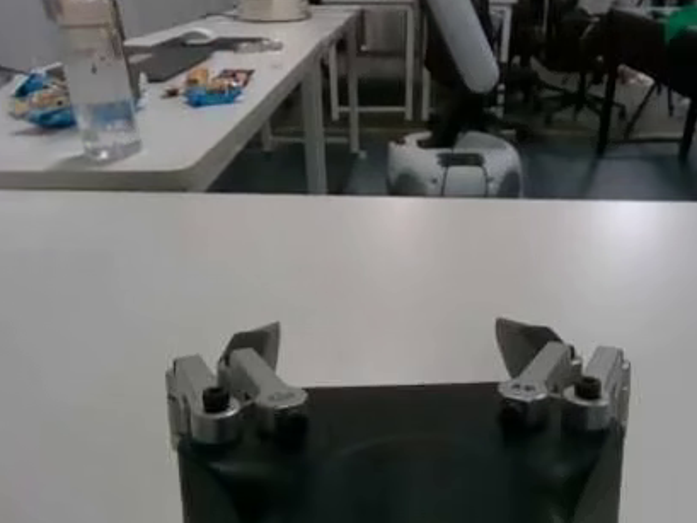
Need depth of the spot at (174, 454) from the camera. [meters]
~0.311 m

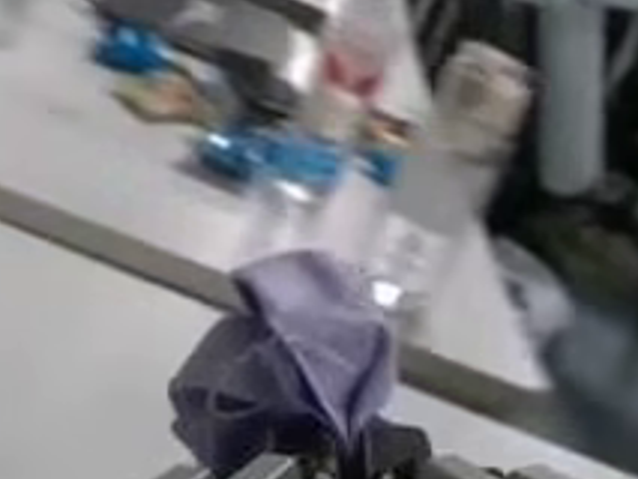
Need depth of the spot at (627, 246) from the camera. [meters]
~4.239 m

